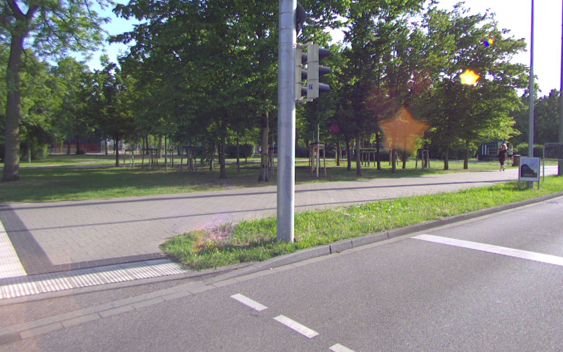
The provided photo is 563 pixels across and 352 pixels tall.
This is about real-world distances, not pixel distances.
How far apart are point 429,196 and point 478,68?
46.6ft

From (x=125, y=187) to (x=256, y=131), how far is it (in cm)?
2518

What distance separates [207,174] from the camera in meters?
18.7

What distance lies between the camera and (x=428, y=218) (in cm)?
802

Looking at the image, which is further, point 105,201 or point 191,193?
point 191,193

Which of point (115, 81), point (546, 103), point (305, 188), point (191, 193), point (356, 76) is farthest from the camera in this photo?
point (546, 103)

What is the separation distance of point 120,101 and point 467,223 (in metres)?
23.1

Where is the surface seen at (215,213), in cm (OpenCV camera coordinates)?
(-136, 74, 797)

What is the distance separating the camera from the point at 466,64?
76.2ft

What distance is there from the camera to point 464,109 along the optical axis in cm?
2324

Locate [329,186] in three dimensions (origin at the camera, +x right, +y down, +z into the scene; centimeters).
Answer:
(158, 33, 1268)

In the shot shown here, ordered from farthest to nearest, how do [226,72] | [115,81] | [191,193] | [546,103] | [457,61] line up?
[546,103], [115,81], [457,61], [226,72], [191,193]

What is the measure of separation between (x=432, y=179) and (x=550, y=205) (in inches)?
205

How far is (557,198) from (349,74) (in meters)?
9.22

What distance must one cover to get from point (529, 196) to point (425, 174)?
254 inches

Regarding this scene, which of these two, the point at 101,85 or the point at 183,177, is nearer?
the point at 183,177

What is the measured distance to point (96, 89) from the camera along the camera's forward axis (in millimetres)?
27252

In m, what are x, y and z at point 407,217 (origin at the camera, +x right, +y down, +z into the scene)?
(2.58, 0.82, 7.96)

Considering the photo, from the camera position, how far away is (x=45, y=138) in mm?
36516

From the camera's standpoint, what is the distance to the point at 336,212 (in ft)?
27.5

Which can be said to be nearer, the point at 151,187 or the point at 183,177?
the point at 151,187

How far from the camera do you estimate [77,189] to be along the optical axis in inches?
439

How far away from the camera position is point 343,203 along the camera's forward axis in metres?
9.53
